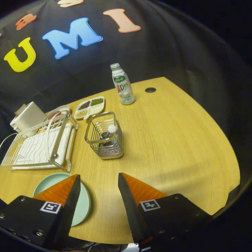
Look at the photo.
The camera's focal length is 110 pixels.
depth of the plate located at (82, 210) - 0.179 meters
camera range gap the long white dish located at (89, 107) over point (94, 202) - 0.321 meters
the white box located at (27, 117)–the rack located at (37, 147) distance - 0.234 meters
